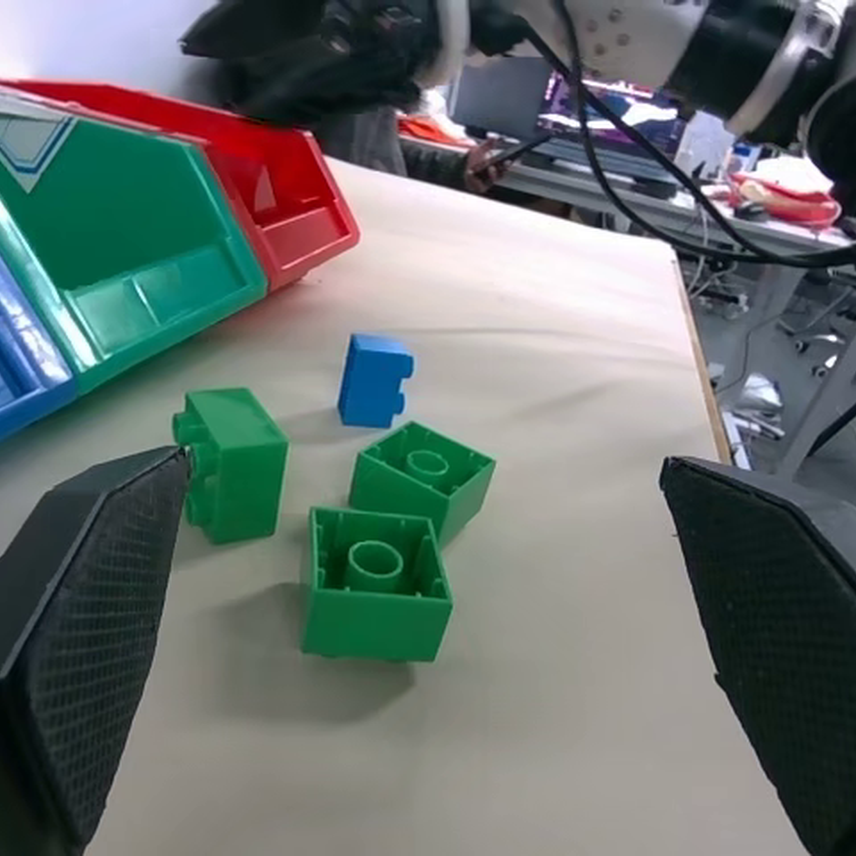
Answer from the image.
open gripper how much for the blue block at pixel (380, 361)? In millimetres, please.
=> Maybe 22 millimetres.
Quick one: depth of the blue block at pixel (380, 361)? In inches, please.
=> Roughly 10.1 inches.
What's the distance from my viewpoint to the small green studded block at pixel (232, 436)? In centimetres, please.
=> About 18.5 centimetres from the camera.
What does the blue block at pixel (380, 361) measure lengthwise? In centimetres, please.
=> It's 3.4 centimetres long.
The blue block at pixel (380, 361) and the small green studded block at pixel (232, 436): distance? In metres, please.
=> About 0.087 metres, straight-line.
